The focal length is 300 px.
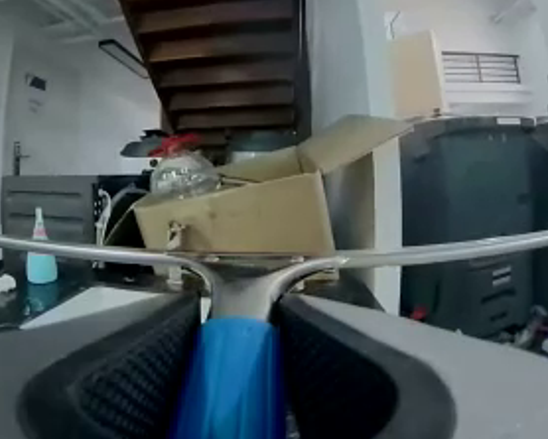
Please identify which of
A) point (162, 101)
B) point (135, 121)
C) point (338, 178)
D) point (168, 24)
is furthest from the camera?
point (135, 121)

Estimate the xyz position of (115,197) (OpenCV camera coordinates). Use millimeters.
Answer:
(-586, -64, 1013)

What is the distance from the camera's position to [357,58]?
993 millimetres

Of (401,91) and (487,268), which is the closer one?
(487,268)

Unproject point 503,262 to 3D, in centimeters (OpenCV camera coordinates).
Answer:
(86.4, 19.6, 101.6)

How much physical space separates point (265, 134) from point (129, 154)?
33.44 inches

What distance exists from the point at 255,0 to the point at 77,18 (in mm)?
1692

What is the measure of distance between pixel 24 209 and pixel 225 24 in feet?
5.575

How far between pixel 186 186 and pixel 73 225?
458 mm

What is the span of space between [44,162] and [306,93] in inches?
104.32

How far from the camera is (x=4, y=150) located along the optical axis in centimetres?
192.9

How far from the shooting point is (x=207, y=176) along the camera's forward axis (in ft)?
3.206

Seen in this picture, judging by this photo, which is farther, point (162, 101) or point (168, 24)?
point (162, 101)

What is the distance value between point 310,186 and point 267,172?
0.538 metres

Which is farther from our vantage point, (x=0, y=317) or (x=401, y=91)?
(x=401, y=91)

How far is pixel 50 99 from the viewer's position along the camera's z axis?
235.7 cm

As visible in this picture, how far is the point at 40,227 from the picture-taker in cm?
66.6

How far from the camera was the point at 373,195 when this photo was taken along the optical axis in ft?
3.216

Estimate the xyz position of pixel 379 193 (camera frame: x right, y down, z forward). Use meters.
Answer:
(0.350, -0.077, 0.972)

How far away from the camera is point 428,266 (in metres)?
1.099

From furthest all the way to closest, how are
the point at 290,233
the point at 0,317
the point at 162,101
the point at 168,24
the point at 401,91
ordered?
the point at 162,101, the point at 401,91, the point at 168,24, the point at 290,233, the point at 0,317

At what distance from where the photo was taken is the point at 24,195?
3.093ft

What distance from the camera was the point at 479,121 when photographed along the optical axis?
37.22 inches
